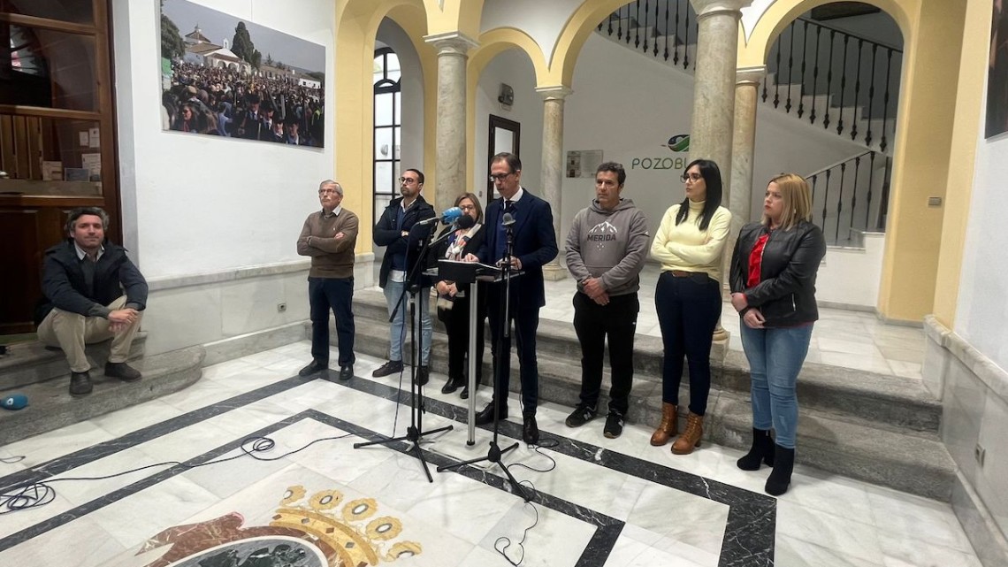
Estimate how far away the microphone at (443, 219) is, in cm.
249.2
